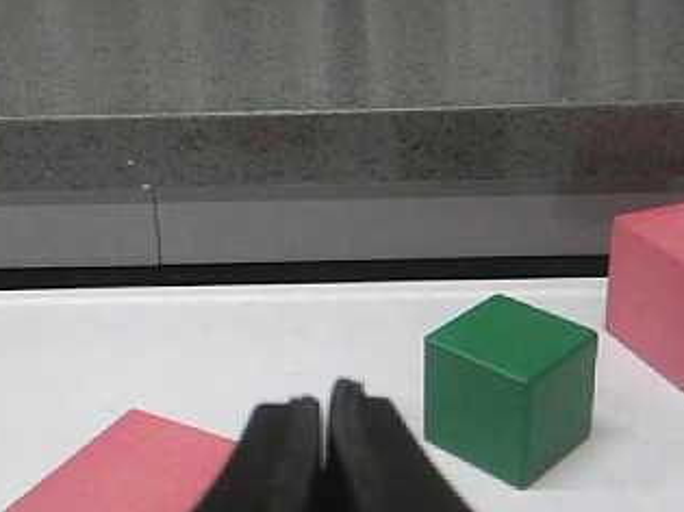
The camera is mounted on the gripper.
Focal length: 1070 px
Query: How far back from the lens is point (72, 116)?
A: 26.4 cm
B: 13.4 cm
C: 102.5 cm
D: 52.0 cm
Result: D: 52.0 cm
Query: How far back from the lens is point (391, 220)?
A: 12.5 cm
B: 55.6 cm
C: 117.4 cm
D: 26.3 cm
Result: B: 55.6 cm
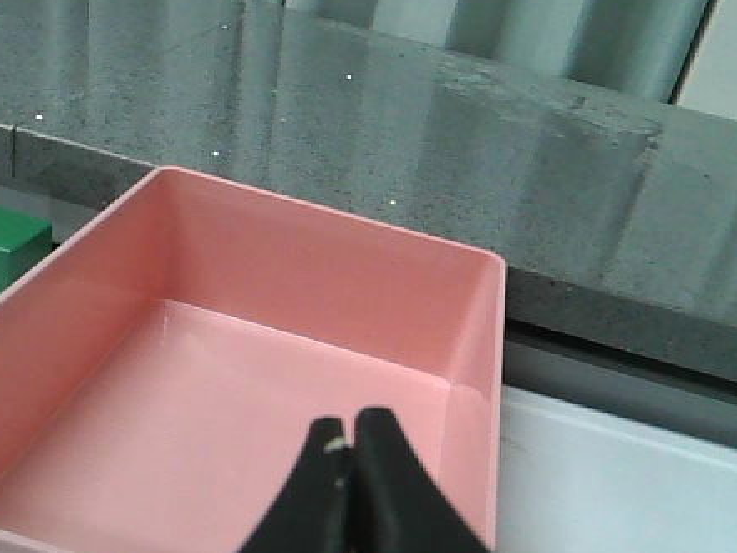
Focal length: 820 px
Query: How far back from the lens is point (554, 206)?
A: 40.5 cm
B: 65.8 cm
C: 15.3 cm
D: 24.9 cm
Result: B: 65.8 cm
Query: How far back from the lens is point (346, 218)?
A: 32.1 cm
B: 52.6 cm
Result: B: 52.6 cm
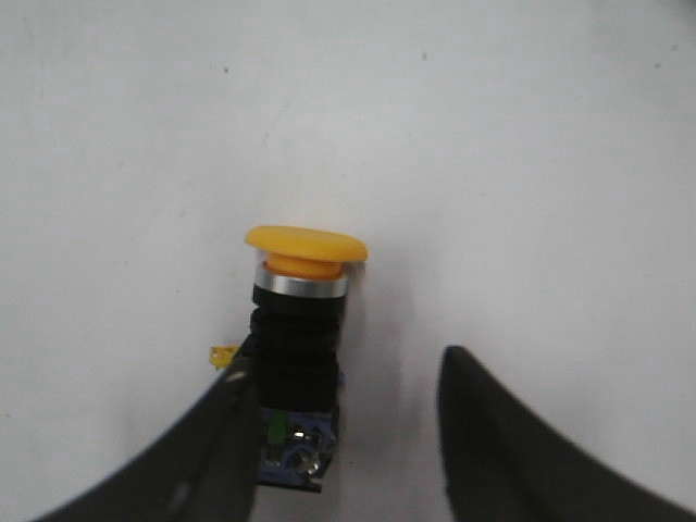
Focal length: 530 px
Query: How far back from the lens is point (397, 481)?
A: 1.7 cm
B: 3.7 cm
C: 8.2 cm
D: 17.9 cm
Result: D: 17.9 cm
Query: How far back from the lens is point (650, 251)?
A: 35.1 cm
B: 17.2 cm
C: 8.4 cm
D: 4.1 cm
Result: B: 17.2 cm
